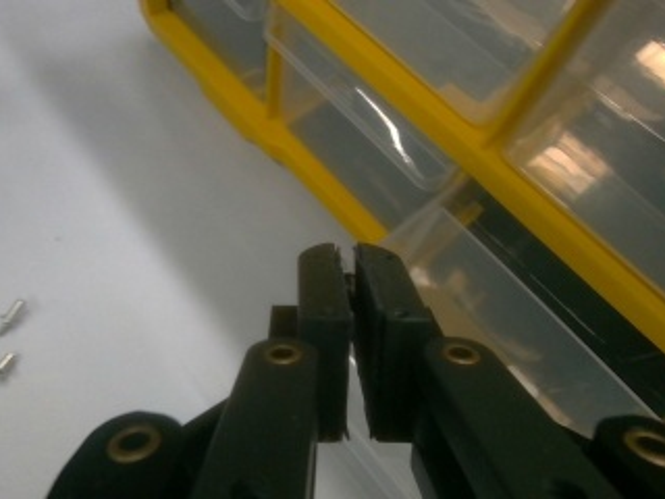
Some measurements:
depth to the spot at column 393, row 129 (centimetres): 19.0
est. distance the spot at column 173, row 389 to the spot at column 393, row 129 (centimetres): 16.3
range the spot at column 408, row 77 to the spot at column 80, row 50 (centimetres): 25.6
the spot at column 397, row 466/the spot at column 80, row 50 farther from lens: spot at column 80, row 50
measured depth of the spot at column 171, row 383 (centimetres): 22.4
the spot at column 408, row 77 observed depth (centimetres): 17.8
